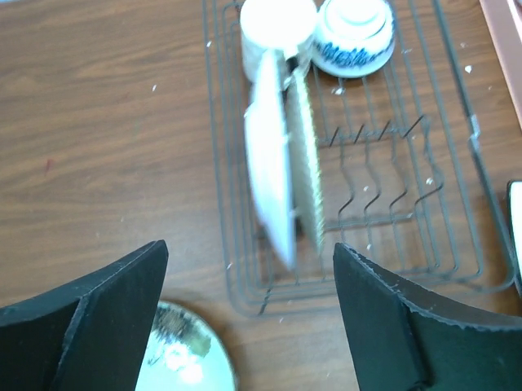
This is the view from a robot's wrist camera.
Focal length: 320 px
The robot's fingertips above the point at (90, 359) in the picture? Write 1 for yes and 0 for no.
1.

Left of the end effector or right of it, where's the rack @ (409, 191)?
The rack @ (409, 191)? right.

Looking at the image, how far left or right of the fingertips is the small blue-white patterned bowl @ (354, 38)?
I'd say 11.6 cm right.

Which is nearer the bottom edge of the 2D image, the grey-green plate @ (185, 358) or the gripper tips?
The grey-green plate @ (185, 358) is closer to the bottom edge than the gripper tips.

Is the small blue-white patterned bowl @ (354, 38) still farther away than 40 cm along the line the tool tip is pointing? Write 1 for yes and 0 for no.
0

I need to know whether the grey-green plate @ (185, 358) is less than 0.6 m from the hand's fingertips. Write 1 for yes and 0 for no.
1

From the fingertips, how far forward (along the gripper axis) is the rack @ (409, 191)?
It's 19.2 cm.

